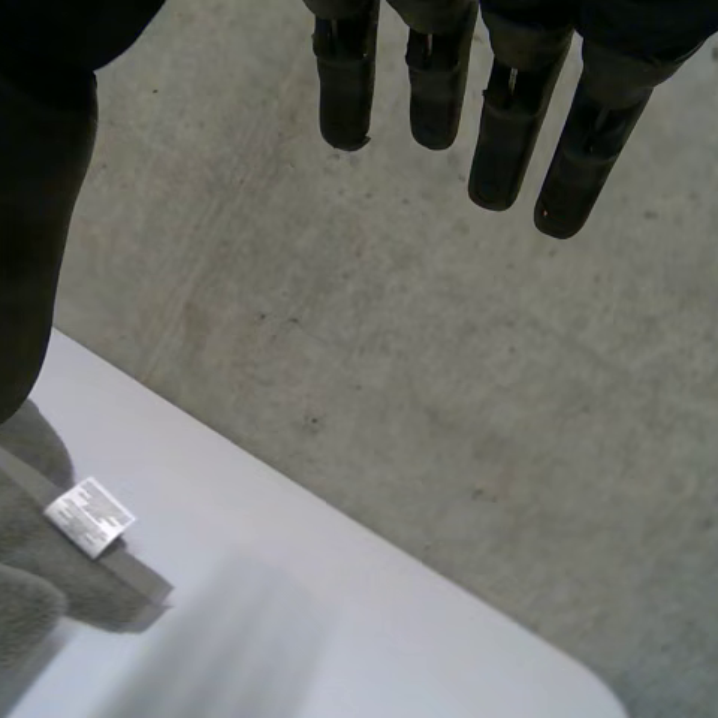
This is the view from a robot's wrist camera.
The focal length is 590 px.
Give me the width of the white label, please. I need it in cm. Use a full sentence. From the image, the width of the white label is estimated at 4.4 cm.
